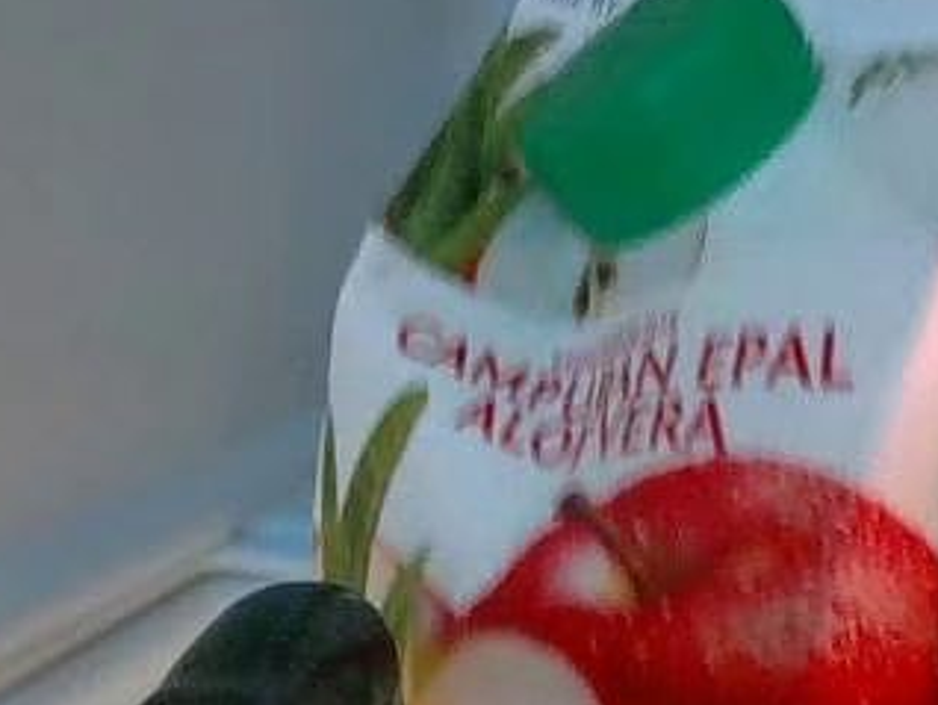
<question>How far is the round green screw cap from me, looking through this camera, in centimeters?</question>
<answer>10.5 centimetres</answer>
<question>Before I do anything, I need to know how wide the round green screw cap is. (in centimeters)</question>
<answer>2.7 centimetres</answer>
